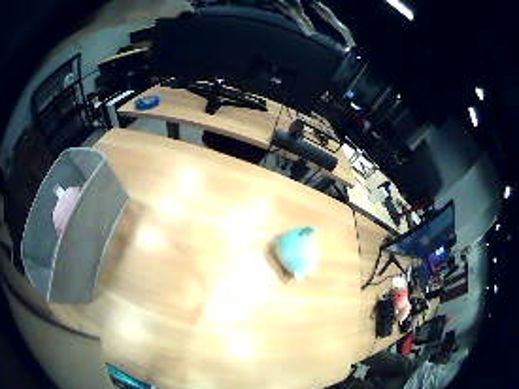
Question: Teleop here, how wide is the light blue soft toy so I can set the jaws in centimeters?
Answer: 10.3

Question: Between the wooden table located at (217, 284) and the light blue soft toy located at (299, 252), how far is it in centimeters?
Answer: 20.6

